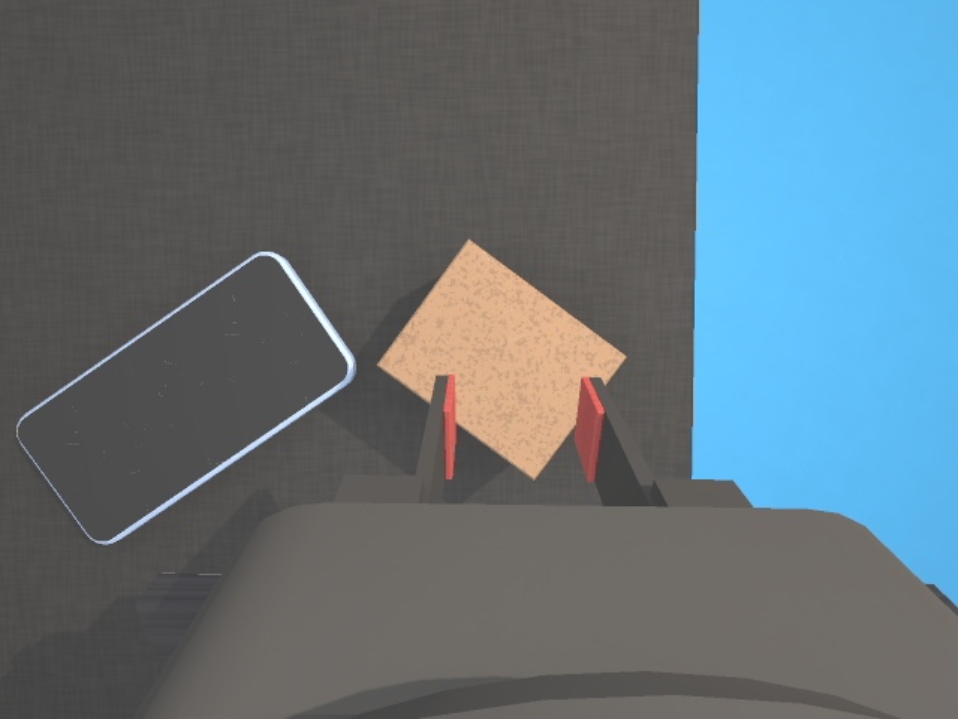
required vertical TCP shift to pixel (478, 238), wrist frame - Up 2.5 cm
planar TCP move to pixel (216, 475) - Left 13.7 cm, down 7.9 cm
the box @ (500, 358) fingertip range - 5.5 cm
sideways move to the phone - Left 14.5 cm
